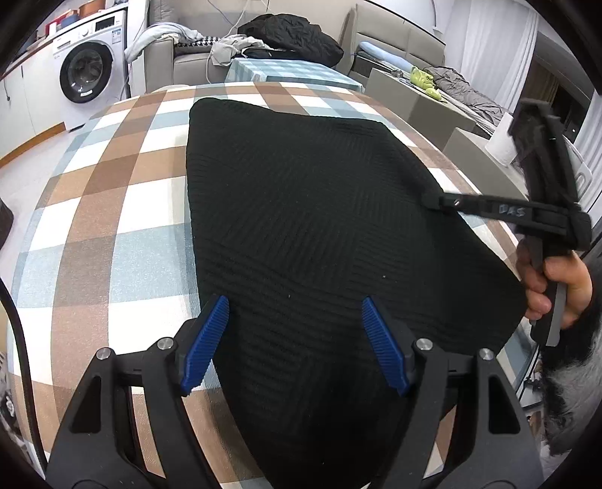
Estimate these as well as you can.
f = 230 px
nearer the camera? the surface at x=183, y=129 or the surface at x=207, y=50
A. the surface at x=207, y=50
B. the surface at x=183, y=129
B.
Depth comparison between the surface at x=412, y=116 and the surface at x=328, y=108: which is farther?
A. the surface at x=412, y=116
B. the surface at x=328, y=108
A.
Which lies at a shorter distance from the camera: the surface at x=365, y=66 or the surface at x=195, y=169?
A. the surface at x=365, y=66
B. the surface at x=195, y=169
B.
